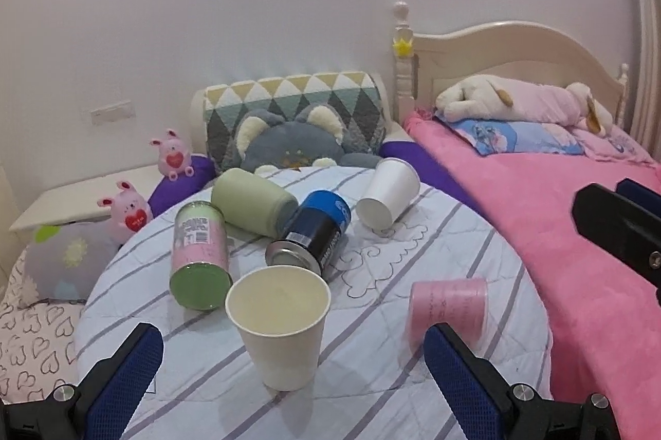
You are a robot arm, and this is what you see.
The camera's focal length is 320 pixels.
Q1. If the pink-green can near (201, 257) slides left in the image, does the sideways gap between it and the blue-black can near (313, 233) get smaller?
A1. no

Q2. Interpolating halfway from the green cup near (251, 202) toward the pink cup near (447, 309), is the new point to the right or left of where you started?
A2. right

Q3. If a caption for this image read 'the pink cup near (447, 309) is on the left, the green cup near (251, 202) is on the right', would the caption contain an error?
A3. yes

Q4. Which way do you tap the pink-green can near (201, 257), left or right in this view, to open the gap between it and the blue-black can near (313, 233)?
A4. left

